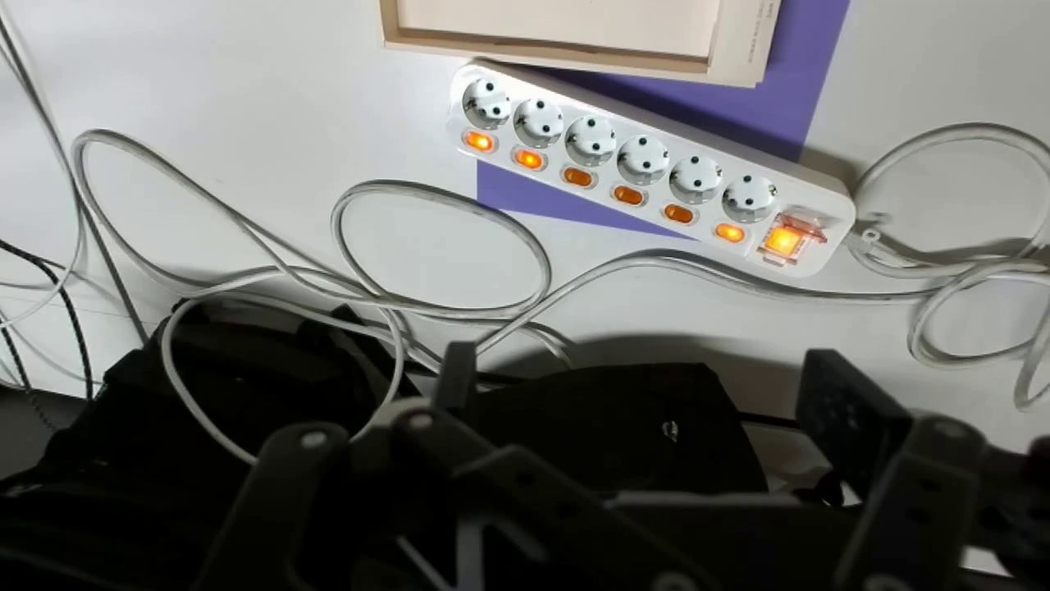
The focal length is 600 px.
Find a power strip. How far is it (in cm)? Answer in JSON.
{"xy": [767, 212], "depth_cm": 45.8}
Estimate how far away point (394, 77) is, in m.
0.506
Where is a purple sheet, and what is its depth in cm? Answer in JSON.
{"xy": [760, 116], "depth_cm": 45.2}
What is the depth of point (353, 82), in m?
0.518
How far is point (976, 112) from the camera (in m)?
0.419
